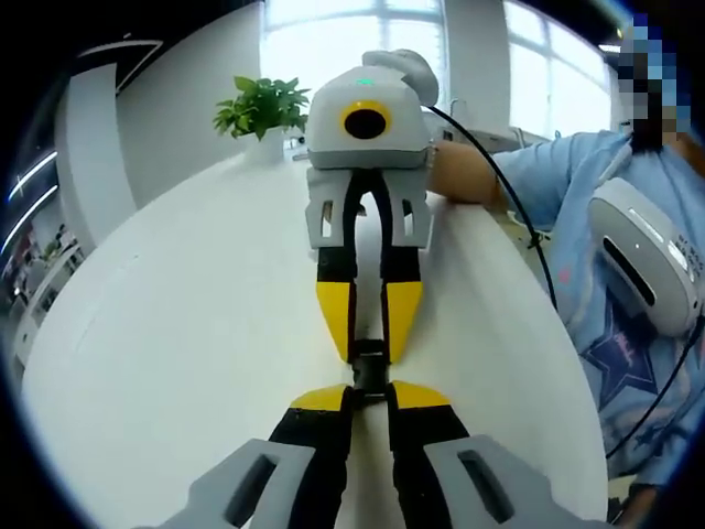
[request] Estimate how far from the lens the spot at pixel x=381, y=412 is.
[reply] 11.0cm
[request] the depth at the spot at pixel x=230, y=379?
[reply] 12.4cm
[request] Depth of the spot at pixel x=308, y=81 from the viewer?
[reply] 150.5cm
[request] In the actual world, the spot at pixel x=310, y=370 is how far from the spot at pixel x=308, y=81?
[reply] 233.5cm
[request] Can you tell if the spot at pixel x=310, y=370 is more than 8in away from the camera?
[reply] no
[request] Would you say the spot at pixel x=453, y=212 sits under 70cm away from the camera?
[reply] yes
